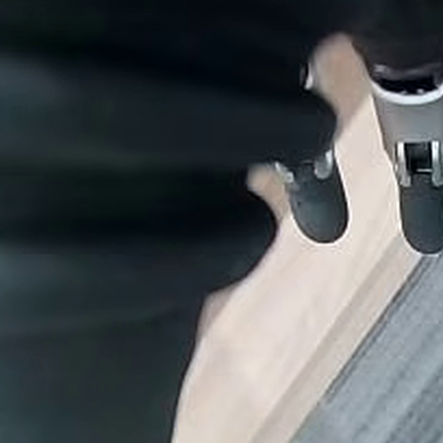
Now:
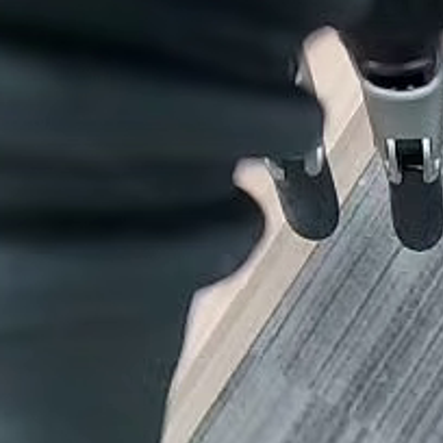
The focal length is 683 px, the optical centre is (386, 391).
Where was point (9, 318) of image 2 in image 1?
on the gripper
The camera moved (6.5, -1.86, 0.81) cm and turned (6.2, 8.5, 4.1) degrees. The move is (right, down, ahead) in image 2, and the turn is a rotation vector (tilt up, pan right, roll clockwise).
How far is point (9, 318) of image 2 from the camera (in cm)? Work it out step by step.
Match in image 1: it moves with the camera, so can't triangulate
Depth ≈ 5.1 cm
